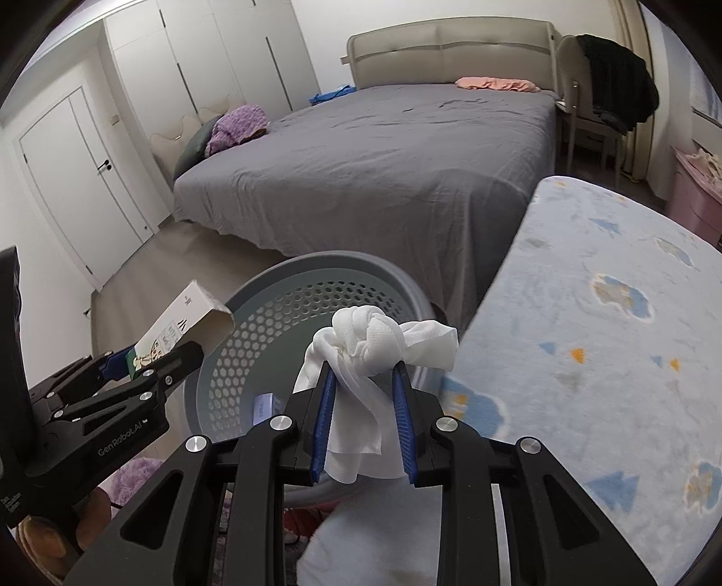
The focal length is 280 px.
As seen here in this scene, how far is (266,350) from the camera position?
1.194ft

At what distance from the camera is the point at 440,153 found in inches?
16.62

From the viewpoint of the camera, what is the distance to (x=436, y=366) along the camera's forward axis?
127 mm

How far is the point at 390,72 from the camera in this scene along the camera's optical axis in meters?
1.79

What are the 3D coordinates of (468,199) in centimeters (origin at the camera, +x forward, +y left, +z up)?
(36.2, -15.4, 15.8)

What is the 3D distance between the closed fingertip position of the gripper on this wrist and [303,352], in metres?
0.29

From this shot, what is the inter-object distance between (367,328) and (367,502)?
0.427 ft

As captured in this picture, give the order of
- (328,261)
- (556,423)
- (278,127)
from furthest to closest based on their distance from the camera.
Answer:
1. (278,127)
2. (328,261)
3. (556,423)

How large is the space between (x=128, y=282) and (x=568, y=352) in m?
2.53

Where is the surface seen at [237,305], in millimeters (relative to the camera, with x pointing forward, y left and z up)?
(317, 154, 3)

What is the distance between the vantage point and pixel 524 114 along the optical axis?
63.1 cm

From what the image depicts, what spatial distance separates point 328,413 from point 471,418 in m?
0.13

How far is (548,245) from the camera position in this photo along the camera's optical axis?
0.27 m

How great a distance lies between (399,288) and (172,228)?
8.673ft

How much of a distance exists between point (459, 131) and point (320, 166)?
321 mm

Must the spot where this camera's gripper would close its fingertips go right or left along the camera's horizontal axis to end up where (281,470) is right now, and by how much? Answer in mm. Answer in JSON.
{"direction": "left", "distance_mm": 23}

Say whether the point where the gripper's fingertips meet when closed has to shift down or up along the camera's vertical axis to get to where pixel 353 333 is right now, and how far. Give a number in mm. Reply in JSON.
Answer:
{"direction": "up", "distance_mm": 26}

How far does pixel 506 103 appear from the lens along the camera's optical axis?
2.777ft

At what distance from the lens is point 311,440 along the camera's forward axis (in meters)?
0.07

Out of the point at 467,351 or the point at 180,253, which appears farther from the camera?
the point at 180,253

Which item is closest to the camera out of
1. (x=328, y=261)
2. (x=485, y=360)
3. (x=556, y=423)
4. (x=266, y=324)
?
(x=556, y=423)

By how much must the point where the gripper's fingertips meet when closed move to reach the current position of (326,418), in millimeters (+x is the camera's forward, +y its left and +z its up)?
(-41, 13, -1)

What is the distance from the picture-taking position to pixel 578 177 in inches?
44.51

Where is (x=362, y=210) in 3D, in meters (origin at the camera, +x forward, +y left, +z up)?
(0.499, 0.001, 0.182)

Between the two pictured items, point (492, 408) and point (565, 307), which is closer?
point (492, 408)

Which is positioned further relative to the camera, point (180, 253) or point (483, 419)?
point (180, 253)

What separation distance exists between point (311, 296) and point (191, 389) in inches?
7.43
